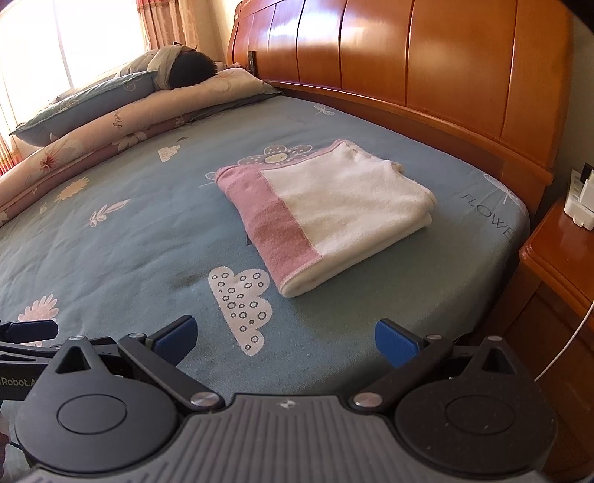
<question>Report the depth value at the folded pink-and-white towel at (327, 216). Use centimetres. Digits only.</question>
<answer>32.6</answer>
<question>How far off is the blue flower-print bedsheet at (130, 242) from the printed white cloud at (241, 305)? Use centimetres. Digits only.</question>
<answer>26.5</answer>
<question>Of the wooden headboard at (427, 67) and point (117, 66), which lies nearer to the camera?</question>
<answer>wooden headboard at (427, 67)</answer>
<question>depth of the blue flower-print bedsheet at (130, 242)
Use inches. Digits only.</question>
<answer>16.8</answer>
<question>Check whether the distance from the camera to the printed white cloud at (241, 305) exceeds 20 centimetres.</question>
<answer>Yes.</answer>
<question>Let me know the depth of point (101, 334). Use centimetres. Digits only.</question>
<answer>29.4</answer>
